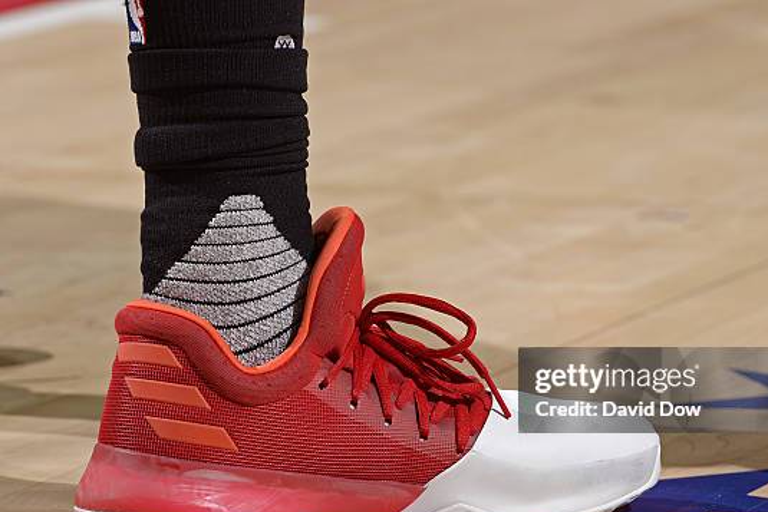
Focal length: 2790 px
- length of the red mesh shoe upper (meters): 0.22
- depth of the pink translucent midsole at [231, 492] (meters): 1.52
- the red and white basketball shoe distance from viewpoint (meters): 1.54
